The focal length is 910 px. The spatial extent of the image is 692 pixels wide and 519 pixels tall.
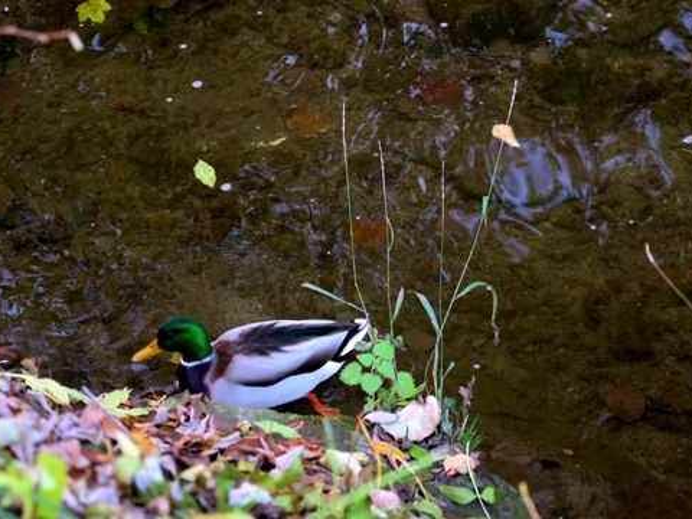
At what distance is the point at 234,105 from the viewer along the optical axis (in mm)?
5032

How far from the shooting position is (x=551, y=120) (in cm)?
489

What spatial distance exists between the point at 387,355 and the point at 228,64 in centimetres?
272

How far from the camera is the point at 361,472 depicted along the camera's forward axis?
8.21ft

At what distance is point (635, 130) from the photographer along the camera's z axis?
15.8 feet

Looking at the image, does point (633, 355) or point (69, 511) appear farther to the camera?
point (633, 355)

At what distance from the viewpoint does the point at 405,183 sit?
4641mm

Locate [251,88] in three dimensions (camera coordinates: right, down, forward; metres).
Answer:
(-0.52, -0.95, 5.11)

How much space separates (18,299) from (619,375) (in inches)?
106

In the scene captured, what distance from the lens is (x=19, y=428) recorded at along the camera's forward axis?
77.7 inches

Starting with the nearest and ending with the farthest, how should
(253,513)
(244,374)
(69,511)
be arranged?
(69,511), (253,513), (244,374)

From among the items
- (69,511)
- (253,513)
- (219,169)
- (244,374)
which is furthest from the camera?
(219,169)

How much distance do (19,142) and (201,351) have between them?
1.77 meters

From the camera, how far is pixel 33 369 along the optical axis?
9.28ft

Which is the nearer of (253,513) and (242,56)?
(253,513)

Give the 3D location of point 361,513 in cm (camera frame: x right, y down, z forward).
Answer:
(4, 60, 215)

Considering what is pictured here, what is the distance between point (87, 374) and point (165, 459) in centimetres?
188

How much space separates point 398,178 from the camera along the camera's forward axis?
467 centimetres

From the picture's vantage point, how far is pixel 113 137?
487 cm

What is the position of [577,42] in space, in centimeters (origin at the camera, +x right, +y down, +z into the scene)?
(134, -126, 526)

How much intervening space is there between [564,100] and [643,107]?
1.40 feet

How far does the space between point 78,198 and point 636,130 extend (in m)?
2.90

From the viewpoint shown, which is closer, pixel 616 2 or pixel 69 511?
pixel 69 511
